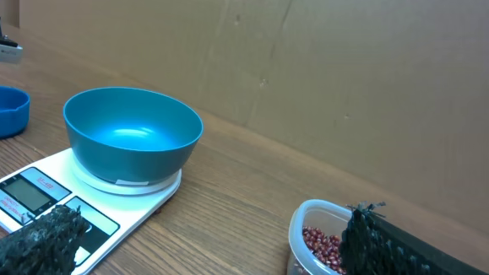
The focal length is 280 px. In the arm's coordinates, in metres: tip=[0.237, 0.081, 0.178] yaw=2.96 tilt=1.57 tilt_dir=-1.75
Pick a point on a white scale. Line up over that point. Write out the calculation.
White scale: pixel (52, 182)
Spot straight below the gripper: below the picture
Gap right in the picture ≈ -0.148 m
Gap up in the picture ≈ 0.180 m
Picture right, in the arm's axes = (cos(yaw), sin(yaw)) = (cos(2.96), sin(2.96)) = (-0.984, 0.181)
Picture up, in the arm's axes = (-sin(yaw), cos(yaw)) = (-0.181, -0.984)
Move = gap right × picture right + gap up × picture up = -0.148 × (-0.984, 0.181) + 0.180 × (-0.181, -0.984) = (0.113, -0.204) m
Goal = tip + move = (0.237, 0.081) + (0.113, -0.204) = (0.350, -0.123) m
Length of the move = √(0.113² + (-0.204)²) = 0.233 m
Lined up before the move (within 0.02 m)? 0.233 ≥ 0.02, so no
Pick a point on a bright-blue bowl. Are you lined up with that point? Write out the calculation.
Bright-blue bowl: pixel (135, 130)
Spot straight below the gripper: below the picture
Gap right in the picture ≈ -0.088 m
Gap up in the picture ≈ 0.298 m
Picture right, in the arm's axes = (cos(yaw), sin(yaw)) = (cos(2.96), sin(2.96)) = (-0.984, 0.181)
Picture up, in the arm's axes = (-sin(yaw), cos(yaw)) = (-0.181, -0.984)
Move = gap right × picture right + gap up × picture up = -0.088 × (-0.984, 0.181) + 0.298 × (-0.181, -0.984) = (0.033, -0.309) m
Goal = tip + move = (0.237, 0.081) + (0.033, -0.309) = (0.270, -0.228) m
Length of the move = √(0.033² + (-0.309)²) = 0.311 m
Lined up (within 0.02 m)? 0.311 ≥ 0.02, so no
